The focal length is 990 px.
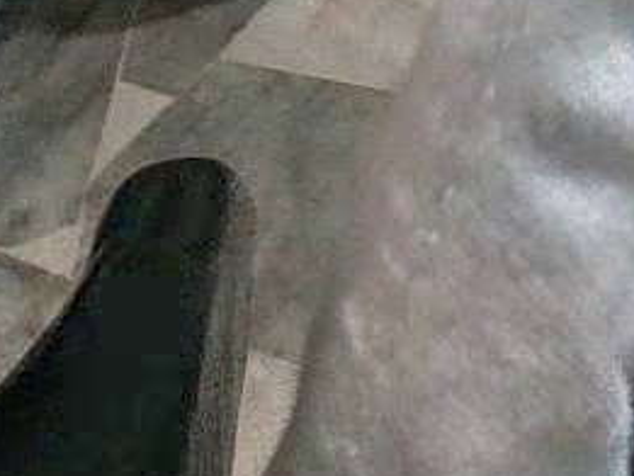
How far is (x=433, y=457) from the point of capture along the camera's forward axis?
0.200 ft

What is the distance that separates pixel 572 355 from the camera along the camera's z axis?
5.9 cm

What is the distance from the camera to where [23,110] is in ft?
3.892

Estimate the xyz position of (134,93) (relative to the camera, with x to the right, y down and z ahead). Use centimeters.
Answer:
(-20.7, -16.6, 111.0)

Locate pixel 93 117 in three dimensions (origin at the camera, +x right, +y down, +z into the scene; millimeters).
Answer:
(-258, -141, 1129)

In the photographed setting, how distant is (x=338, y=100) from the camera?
976mm

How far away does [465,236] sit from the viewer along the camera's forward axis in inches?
2.37

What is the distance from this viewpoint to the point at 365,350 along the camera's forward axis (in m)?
0.064

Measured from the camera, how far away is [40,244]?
43.58 inches

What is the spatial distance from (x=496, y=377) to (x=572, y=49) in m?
0.020

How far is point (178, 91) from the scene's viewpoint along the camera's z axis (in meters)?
1.078

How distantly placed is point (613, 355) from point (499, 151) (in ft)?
0.047

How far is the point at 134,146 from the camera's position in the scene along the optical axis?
1.084 metres

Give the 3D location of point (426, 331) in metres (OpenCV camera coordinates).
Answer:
(0.007, 0.006, 0.061)
